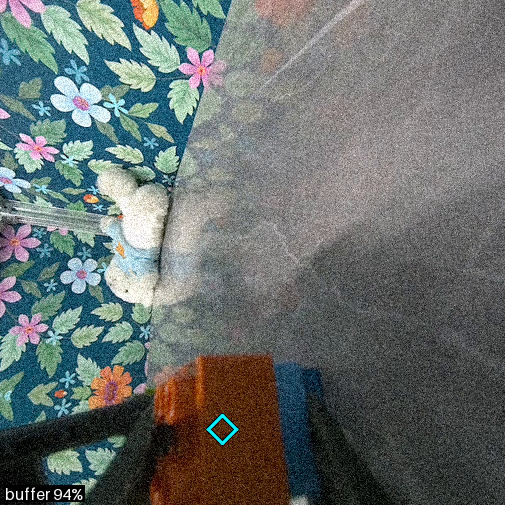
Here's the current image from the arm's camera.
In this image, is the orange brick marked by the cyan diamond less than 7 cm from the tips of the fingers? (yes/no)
yes
